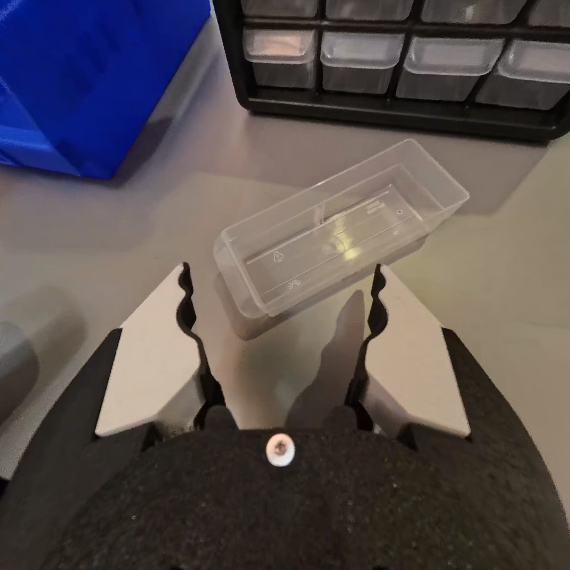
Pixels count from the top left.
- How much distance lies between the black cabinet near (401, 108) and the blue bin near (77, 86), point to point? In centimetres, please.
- 24.3 cm
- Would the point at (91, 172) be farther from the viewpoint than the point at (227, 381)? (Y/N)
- Y
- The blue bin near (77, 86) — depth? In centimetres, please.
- 17.0 cm
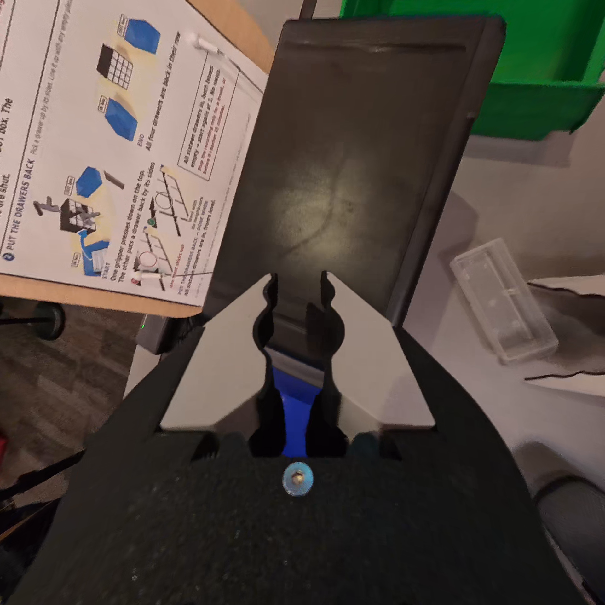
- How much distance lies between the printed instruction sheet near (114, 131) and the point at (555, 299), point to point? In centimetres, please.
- 52.5 cm
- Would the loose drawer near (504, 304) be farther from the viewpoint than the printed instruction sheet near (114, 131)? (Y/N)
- Y
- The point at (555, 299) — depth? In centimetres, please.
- 32.6 cm
